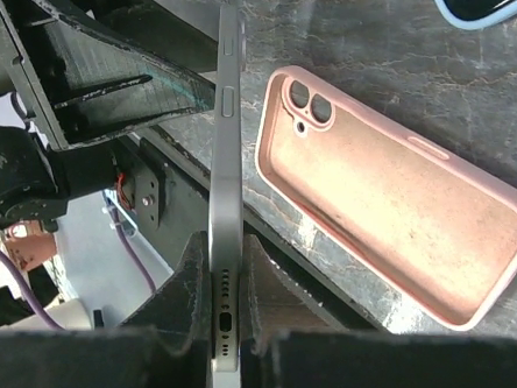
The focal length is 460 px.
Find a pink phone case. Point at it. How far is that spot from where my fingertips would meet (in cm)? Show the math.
Where the fingertips would meet: pixel (229, 242), depth ≈ 14.9 cm
Pink phone case: pixel (443, 230), depth ≈ 20.8 cm
Ahead = object depth - fingertip depth = 20.8 - 14.9 = 5.9 cm
Right of the fingertips ≈ 9.7 cm
Down from the fingertips ≈ 0.3 cm
Straight-line distance = √(ahead² + right² + down²) = √(5.9² + 9.7² + 0.3²) = 11.4 cm
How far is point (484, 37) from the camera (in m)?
0.172
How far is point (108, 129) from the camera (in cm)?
23.7
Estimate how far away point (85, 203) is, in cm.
64.3
